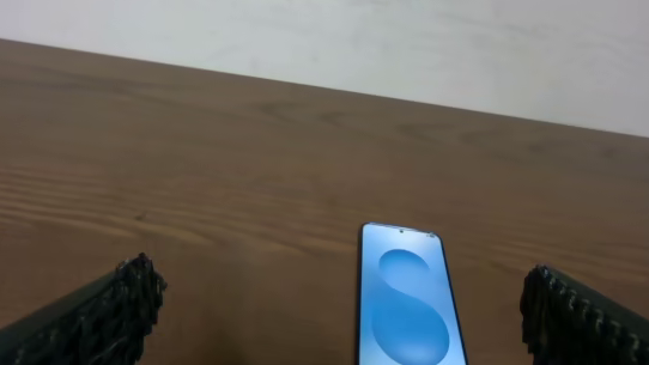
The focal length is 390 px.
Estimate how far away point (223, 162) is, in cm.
40.5
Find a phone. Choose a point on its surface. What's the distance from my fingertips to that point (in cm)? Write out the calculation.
Where the fingertips would meet: at (336, 287), depth ≈ 9.5 cm
Phone: at (407, 327), depth ≈ 26.9 cm
Forward = object depth - fingertip depth = 26.9 - 9.5 = 17.4 cm
Right of the fingertips ≈ 4.8 cm
Down from the fingertips ≈ 8.9 cm
Straight-line distance = sqrt(forward^2 + right^2 + down^2) = sqrt(17.4^2 + 4.8^2 + 8.9^2) = 20.1 cm
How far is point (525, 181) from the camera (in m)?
0.482
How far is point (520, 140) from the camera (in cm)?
57.8
